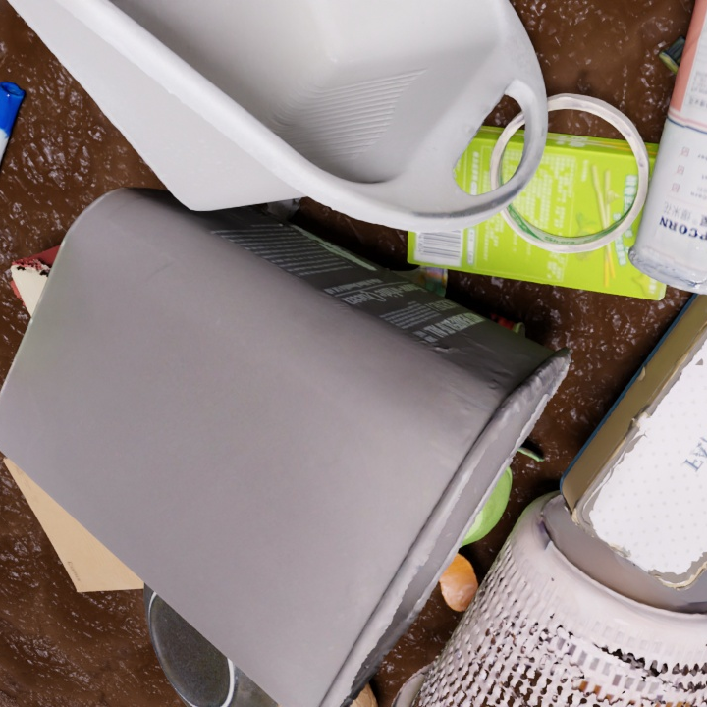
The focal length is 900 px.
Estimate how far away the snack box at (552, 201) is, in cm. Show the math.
Edges: (406, 248), (665, 287)
Real span ≈ 15.2 cm
Span in pixels = √((665 - 406)² + (287 - 248)²) = 262 px
Depth = focal length × real span / span in pixels = 900 × 15.2 / 262 = 52.2 cm
